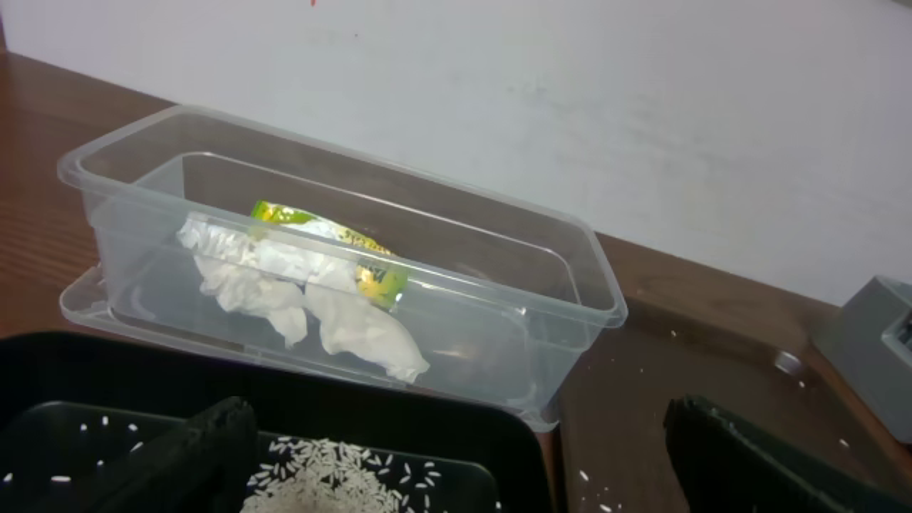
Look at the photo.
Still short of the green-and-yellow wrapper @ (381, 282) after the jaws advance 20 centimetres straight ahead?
no
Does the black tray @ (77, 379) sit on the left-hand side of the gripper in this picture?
yes
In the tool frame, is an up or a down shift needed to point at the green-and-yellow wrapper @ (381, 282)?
down
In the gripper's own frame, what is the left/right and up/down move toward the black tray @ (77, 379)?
left 19.1 centimetres / down 8.5 centimetres
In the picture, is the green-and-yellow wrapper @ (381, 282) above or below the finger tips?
above
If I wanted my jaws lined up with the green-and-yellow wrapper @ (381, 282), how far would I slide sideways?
left 4.3 centimetres
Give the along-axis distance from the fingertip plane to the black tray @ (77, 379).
10.9 centimetres
